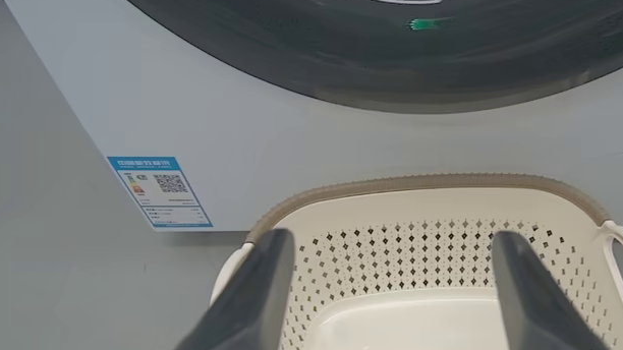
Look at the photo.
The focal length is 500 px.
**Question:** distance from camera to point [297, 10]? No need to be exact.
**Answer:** Roughly 30 centimeters from the viewpoint.

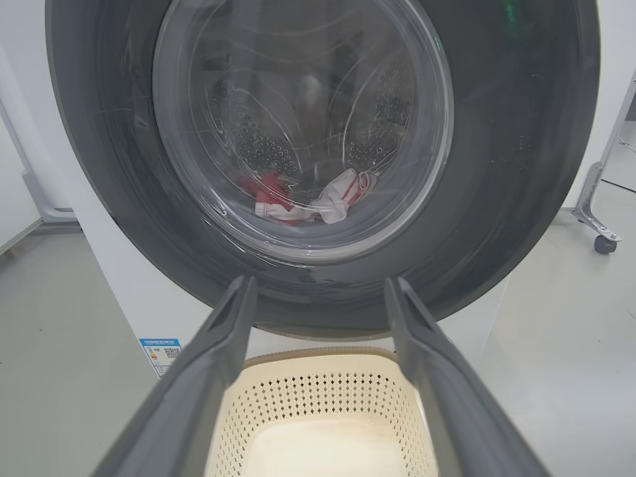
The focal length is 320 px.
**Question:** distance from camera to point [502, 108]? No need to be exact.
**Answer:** Roughly 28 centimeters from the viewpoint.

